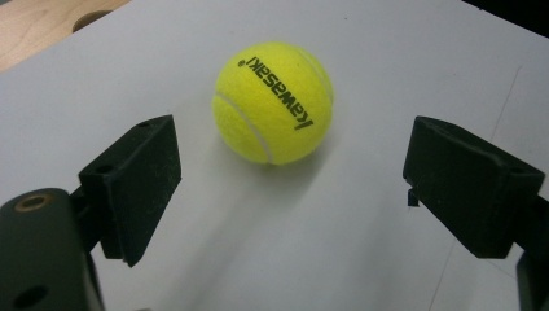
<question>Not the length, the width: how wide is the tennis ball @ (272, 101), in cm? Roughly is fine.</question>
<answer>6 centimeters.</answer>
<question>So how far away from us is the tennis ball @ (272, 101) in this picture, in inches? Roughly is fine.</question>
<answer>5 inches.</answer>
